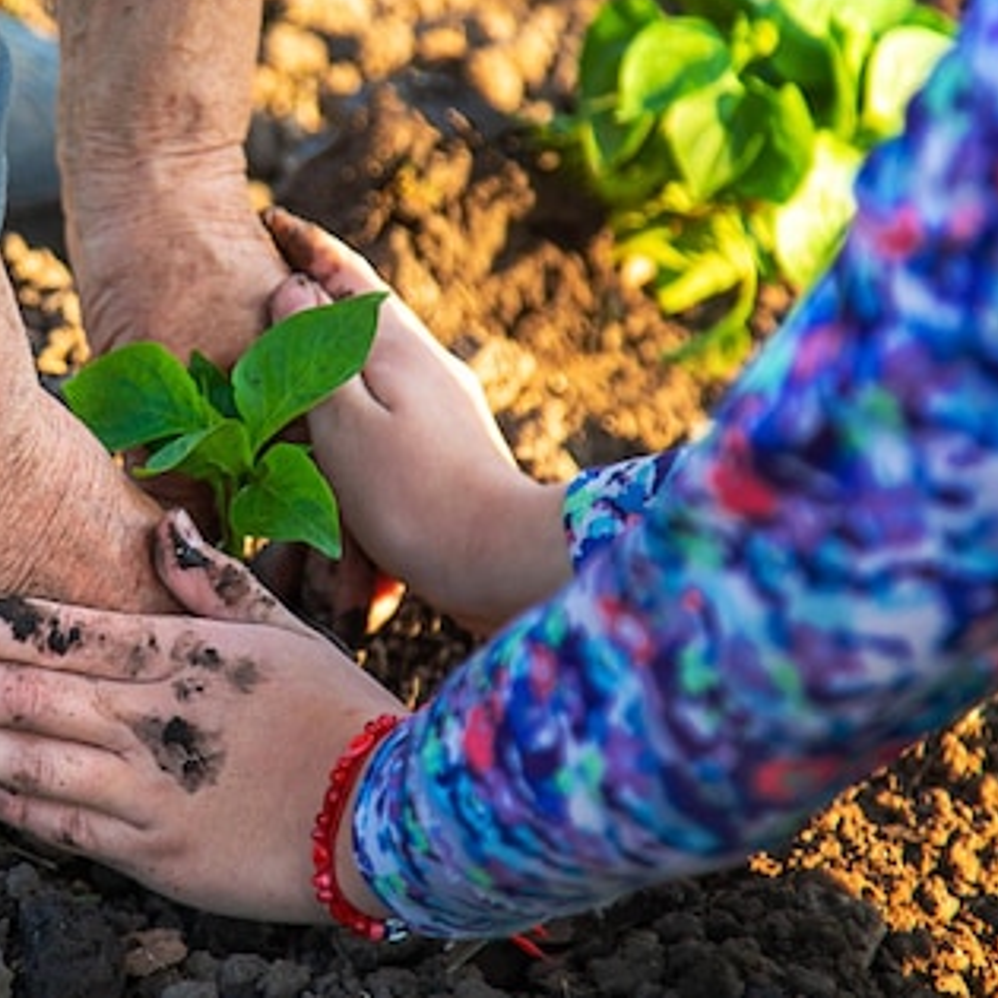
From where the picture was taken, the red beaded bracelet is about 90 cm away.
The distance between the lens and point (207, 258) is 107 cm.
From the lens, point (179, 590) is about 95 cm away.
